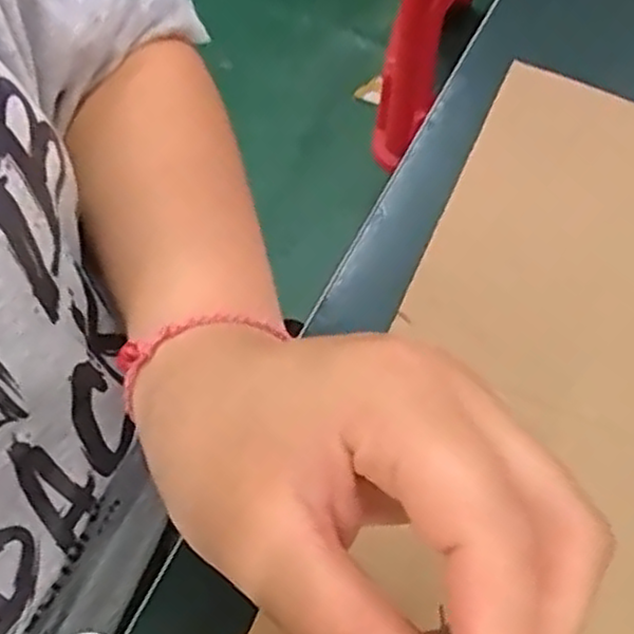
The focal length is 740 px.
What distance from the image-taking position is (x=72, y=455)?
23.6 centimetres

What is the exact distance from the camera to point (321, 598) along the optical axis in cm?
13.4

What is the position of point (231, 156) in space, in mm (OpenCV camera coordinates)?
(-31, -60, 298)

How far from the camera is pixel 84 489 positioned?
0.799 feet

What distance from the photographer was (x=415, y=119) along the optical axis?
3.583ft

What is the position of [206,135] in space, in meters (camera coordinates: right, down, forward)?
(-0.041, -0.068, 0.298)

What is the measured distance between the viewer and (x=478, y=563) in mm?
115

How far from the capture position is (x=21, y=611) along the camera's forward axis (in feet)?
0.773

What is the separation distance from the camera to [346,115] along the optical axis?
1.268m

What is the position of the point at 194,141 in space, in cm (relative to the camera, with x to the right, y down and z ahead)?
(-4.4, -6.5, 29.2)

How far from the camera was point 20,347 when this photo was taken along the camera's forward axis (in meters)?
0.207

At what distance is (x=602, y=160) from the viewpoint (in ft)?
1.212
